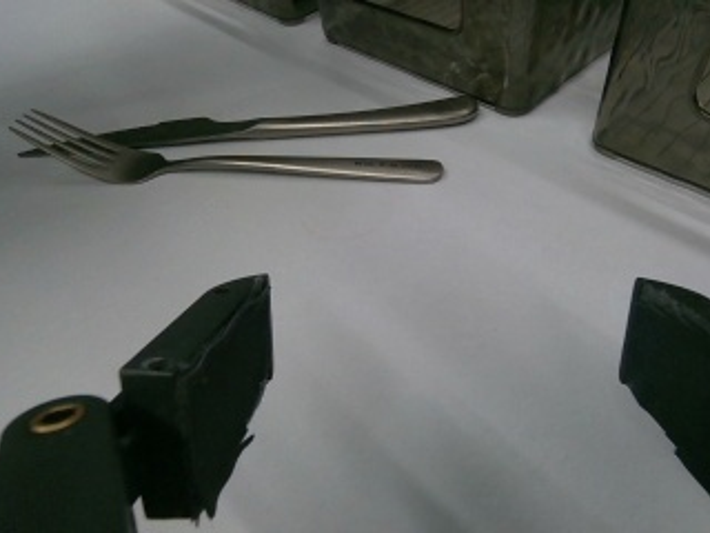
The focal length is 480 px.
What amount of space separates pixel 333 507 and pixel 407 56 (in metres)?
0.22

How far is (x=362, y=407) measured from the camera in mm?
141

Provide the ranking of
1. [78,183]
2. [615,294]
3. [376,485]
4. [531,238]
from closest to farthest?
[376,485] < [615,294] < [531,238] < [78,183]

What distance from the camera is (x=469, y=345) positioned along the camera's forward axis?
14.8 centimetres

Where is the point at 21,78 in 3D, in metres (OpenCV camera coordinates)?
(-0.212, -0.120, 0.327)

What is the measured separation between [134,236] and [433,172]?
5.01 inches

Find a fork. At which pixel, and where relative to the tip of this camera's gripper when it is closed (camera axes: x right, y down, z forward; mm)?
[218, 167], offset (-81, -52, 117)

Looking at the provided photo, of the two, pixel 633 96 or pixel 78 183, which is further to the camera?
pixel 78 183

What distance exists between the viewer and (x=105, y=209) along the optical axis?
0.731 ft

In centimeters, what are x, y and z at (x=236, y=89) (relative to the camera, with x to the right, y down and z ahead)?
(-6.6, -9.9, 27.7)

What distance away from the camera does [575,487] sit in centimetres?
11.7

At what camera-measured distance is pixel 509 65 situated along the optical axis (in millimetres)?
208

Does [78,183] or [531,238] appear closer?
[531,238]

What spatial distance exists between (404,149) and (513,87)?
5.7 cm

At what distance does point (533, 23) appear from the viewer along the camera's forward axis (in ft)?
0.63

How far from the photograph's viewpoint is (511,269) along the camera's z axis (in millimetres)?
165

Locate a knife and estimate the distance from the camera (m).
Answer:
(296,125), 0.235 m

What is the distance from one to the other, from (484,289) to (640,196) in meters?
0.08

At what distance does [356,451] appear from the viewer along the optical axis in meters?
0.13
